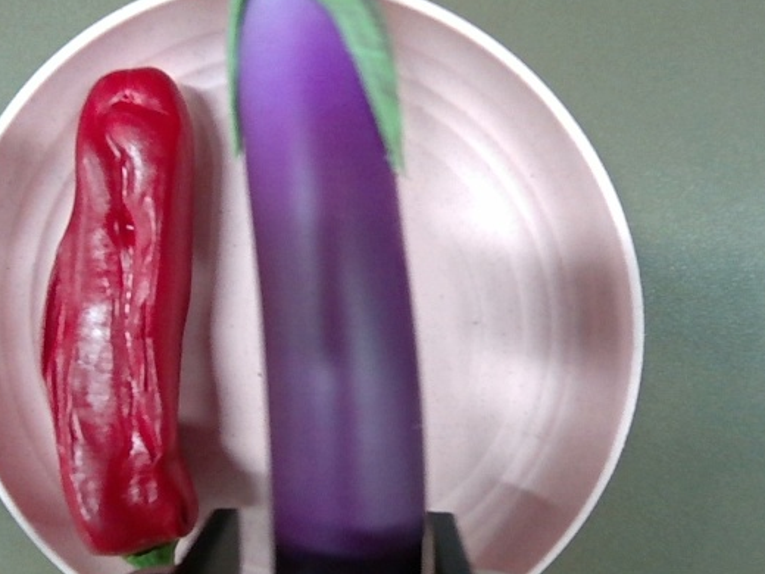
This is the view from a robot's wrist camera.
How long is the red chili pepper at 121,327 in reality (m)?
~0.132 m

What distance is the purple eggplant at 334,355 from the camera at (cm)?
~14.2 cm

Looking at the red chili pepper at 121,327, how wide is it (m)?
~0.038 m

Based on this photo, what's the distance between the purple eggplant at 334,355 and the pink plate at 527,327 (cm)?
~6.5 cm

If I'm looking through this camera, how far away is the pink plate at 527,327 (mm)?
~173 mm

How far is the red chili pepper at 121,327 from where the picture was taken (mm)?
~154 mm

